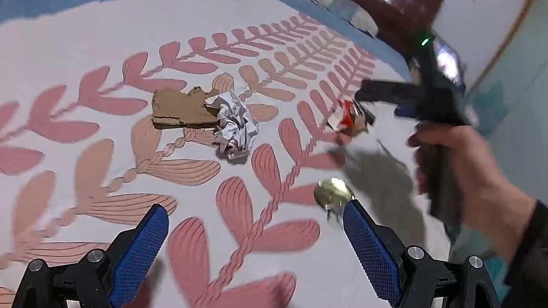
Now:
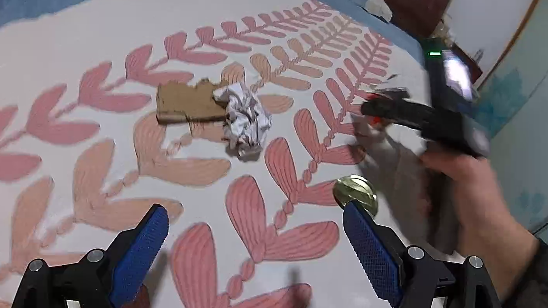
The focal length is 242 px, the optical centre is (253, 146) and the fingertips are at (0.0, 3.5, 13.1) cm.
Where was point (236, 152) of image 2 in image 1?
[226, 155]
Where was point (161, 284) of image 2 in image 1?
[159, 274]
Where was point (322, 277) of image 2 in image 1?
[306, 267]
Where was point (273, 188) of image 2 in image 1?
[259, 189]
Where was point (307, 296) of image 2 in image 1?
[292, 284]
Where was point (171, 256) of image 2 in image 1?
[168, 246]
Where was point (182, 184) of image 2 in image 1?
[177, 182]
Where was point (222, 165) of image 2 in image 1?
[212, 167]
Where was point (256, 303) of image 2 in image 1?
[245, 289]
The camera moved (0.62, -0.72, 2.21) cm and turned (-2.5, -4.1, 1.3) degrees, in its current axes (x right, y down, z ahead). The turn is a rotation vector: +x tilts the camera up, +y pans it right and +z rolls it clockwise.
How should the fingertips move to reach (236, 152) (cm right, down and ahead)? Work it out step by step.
Match in image 1: (226, 155)
Lens distortion: small
With the camera's turn undone = (226, 155) rotated by (2.5, 4.1, -1.3) degrees = (244, 145)
Parallax in x = 244 − 236 = 8 px, too small to triangulate
Depth by eye ≈ 23.7 cm
Right of the camera = (x − centre x) × depth ÷ focal length = (236 − 253) × 23.7 ÷ 242 = -1.7 cm
Down from the camera = (y − centre y) × depth ÷ focal length = (152 − 146) × 23.7 ÷ 242 = 0.6 cm
From the fingertips = (right, down, depth) − fingertips = (-1.7, 0.6, 23.7) − (0.0, 3.5, 13.1) = (-1.7, -2.9, 10.6) cm
Between the fingers? no
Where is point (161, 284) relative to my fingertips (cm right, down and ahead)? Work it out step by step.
Match in image 1: (159, 274)
Lens distortion: too large to triangulate
Depth by eye ≈ 13.2 cm
Right of the camera ≈ -6.1 cm
Down from the camera ≈ 9.2 cm
From the fingertips = (right, down, depth) − fingertips = (-6.1, 9.2, 13.2) − (0.0, 3.5, 13.1) = (-6.1, 5.7, 0.1) cm
Between the fingers? no
